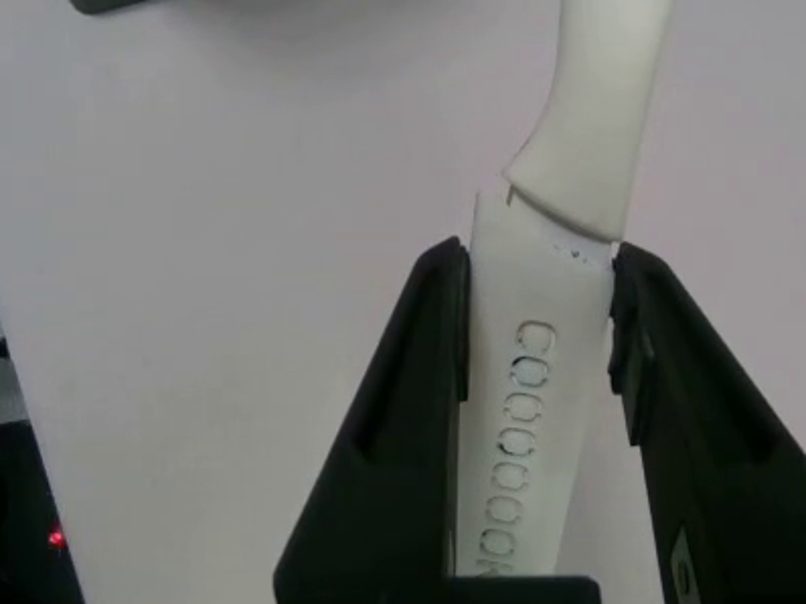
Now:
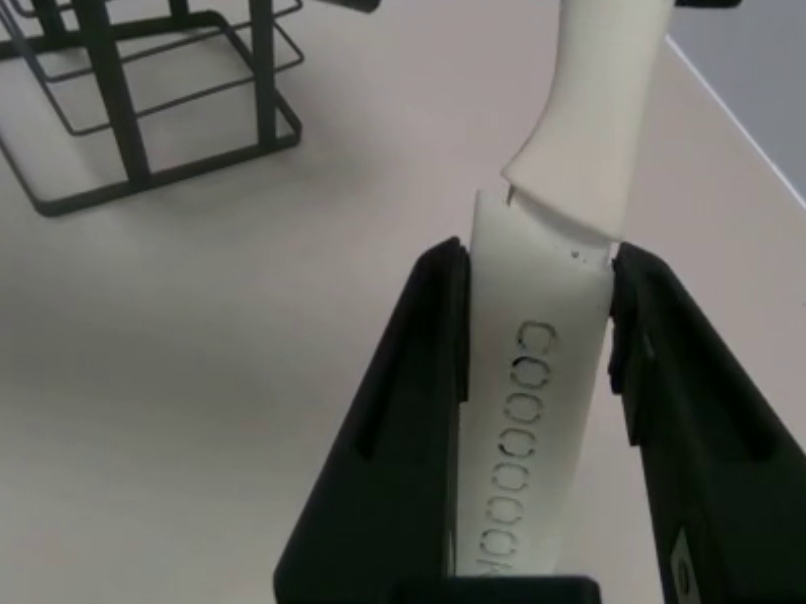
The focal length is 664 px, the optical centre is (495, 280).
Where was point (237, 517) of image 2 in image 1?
[316, 363]
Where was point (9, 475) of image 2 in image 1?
[62, 303]
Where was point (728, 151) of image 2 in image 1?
out of view
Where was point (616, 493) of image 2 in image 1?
[744, 359]
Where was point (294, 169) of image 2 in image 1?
out of view
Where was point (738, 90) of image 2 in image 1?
out of view
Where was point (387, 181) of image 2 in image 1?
out of view
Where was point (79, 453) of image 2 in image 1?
[138, 283]
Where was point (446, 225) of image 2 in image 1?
[550, 41]
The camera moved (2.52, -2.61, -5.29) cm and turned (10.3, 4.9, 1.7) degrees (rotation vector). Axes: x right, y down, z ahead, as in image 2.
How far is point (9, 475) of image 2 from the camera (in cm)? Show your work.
Same point in image 1: (62, 303)
Lens distortion: small
Without the rotation = (62, 303) rotated by (-10.3, -4.9, -1.7) degrees = (-34, 445)
Disparity in x = -34 - 9 = -43 px
Pixels from centre = -34 - 495 = -529 px
Depth = (focal length * move right - pixels from centre * move ahead) / disparity = (664 * 2.52 - (-529) * (-5.29)) / (-43) = (1673.28 - 2798.41) / (-43) = -1125.13 / (-43) = 26.2 cm
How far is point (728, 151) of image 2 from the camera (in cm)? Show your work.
Same point in image 1: out of view, so can't triangulate
Depth ~ 52.8 cm
